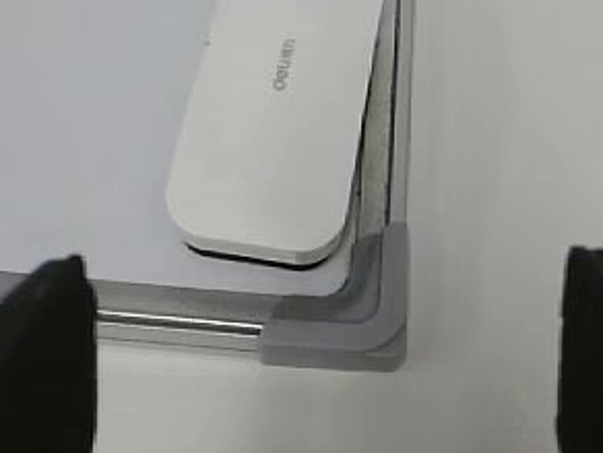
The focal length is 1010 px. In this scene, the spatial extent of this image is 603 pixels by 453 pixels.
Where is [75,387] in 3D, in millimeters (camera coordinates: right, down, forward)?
(-24, 17, 114)

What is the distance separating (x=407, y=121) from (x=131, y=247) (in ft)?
0.36

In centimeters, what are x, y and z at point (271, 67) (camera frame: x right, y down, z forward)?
(-1.1, -5.6, 35.4)

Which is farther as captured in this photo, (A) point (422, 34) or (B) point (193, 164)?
(A) point (422, 34)

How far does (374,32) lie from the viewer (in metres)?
0.36

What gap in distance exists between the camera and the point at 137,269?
348 mm

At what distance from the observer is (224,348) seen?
339 mm

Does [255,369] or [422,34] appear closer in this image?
[255,369]

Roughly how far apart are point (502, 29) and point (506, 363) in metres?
0.14

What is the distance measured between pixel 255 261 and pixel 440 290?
64 millimetres

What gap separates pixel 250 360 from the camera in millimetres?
339

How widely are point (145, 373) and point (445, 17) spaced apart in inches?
7.23

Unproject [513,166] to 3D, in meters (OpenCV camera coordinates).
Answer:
(0.078, -0.022, 0.373)

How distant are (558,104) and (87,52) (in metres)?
0.18

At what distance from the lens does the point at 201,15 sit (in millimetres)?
401

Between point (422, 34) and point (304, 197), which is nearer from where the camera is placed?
point (304, 197)

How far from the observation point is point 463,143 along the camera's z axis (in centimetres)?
37.7

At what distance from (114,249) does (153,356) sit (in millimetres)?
40

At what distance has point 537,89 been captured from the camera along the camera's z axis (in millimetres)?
389

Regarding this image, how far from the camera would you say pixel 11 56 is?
15.42 inches

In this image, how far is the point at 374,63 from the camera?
1.259 feet
